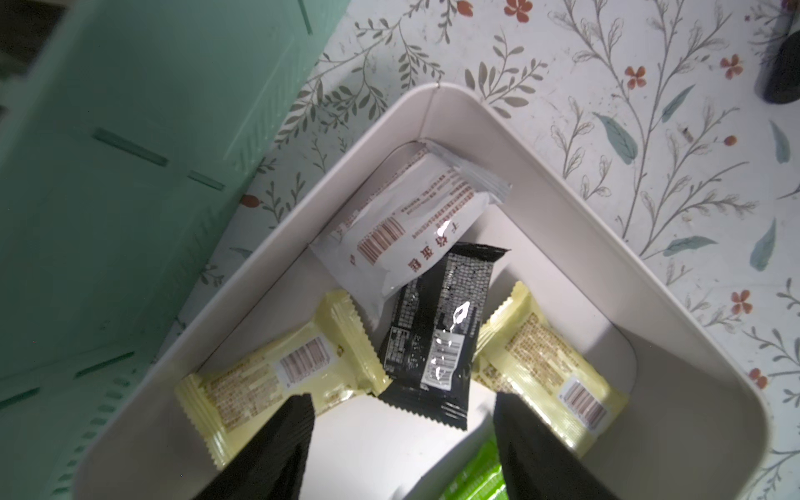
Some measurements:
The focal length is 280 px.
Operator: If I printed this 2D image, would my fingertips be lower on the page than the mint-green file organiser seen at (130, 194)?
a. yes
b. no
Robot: a.
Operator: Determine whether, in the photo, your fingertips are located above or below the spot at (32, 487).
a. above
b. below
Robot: a.
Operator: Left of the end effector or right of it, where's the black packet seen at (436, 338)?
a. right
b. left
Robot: a.
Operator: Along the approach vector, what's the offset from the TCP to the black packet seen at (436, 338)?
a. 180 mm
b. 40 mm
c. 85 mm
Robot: b.
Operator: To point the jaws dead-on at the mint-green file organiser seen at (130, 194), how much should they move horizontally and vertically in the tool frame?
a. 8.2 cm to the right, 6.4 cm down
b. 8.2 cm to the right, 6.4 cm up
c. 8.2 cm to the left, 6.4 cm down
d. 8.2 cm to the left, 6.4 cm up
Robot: d.
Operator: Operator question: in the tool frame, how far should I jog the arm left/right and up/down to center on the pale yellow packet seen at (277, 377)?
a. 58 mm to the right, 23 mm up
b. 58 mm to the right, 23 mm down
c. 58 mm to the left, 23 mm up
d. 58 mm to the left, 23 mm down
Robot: d.
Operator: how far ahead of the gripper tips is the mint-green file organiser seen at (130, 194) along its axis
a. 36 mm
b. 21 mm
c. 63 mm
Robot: b.
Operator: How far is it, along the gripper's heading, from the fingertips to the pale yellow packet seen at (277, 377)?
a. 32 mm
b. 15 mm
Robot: a.
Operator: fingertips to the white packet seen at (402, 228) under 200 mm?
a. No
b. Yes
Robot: b.
